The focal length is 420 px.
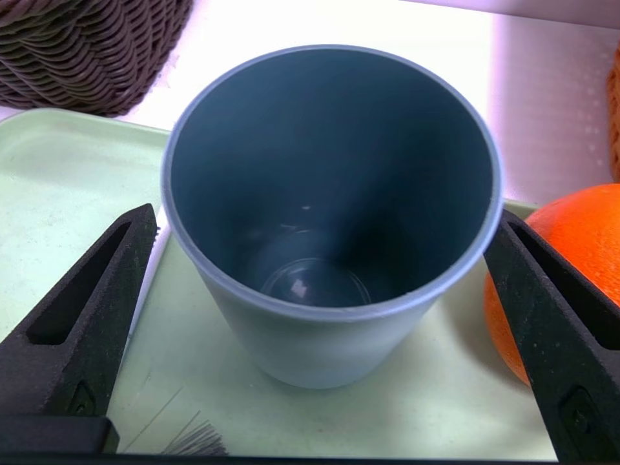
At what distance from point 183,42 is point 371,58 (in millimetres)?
210

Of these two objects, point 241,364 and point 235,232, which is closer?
point 235,232

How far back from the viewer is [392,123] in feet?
0.39

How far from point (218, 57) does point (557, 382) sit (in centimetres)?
25.5

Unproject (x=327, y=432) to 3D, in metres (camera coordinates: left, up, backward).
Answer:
(-0.006, -0.076, -0.160)

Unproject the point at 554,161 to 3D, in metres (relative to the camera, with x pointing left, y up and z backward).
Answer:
(-0.128, 0.037, -0.230)

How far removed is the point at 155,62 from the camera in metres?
0.24

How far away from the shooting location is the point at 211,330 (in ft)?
0.58

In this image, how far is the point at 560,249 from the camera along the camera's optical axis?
127mm

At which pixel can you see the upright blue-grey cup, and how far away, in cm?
[329, 214], 14.5 cm

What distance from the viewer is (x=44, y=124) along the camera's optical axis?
0.741ft

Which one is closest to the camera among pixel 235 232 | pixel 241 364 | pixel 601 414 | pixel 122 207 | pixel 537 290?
pixel 601 414

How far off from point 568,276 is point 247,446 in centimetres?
12.4

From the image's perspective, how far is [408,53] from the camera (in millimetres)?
270

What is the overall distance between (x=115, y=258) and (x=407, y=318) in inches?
2.50

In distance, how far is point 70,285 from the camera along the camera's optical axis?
8.2 centimetres

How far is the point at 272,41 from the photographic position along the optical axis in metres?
0.28

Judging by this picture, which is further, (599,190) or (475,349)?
(475,349)
